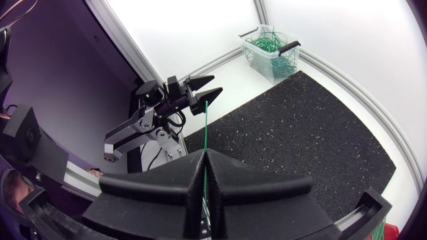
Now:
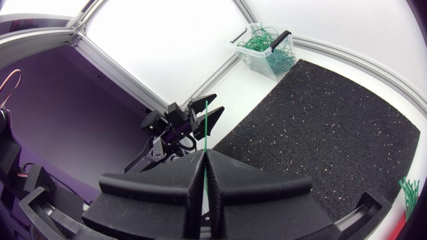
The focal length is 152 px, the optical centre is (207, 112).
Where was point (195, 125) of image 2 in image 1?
[194, 100]
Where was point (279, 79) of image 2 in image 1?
[276, 83]
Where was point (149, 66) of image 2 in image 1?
[153, 36]
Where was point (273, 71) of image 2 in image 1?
[273, 74]
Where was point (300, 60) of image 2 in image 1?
[300, 71]
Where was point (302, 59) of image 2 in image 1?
[302, 71]
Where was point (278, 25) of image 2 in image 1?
[290, 34]
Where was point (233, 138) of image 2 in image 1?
[220, 126]
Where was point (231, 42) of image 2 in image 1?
[240, 35]
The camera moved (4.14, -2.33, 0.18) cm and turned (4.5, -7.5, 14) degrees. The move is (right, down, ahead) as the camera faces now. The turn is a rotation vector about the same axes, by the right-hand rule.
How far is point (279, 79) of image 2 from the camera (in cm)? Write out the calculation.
Same point in image 1: (276, 83)
Lens distortion: too large to triangulate
Depth by eye ≈ 55.1 cm
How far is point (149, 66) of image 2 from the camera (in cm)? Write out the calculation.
Same point in image 1: (153, 36)
Lens distortion: too large to triangulate
Depth by eye ≈ 70.6 cm
